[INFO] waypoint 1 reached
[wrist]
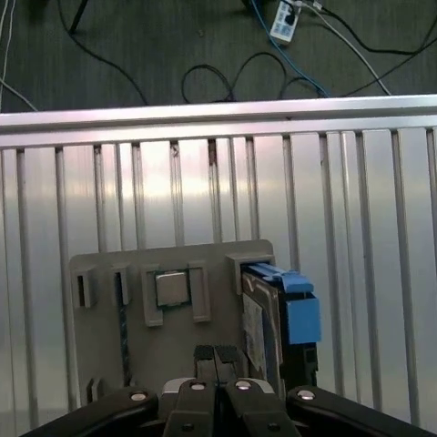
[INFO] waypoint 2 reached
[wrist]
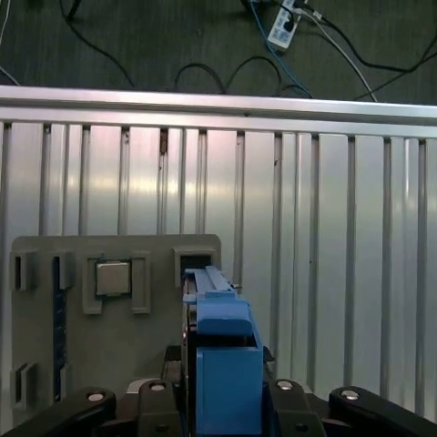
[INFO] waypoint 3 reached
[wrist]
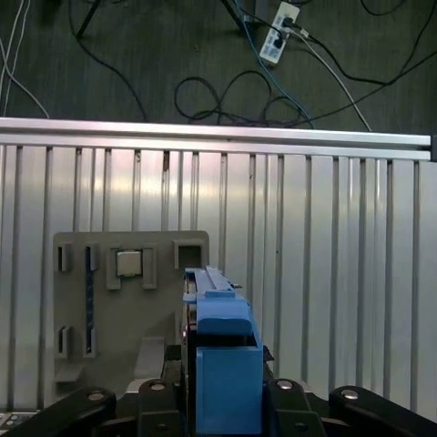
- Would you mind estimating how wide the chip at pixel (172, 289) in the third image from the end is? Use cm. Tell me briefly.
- The chip at pixel (172, 289) in the third image from the end: about 3.2 centimetres.
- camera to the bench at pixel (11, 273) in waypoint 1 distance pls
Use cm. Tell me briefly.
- The camera is 37.0 centimetres from the bench at pixel (11, 273) in waypoint 1.
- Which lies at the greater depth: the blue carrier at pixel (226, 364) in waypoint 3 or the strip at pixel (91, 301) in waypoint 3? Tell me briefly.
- The more distant is the strip.
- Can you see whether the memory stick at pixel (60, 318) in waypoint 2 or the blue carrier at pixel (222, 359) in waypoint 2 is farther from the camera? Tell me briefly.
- Farther: the memory stick
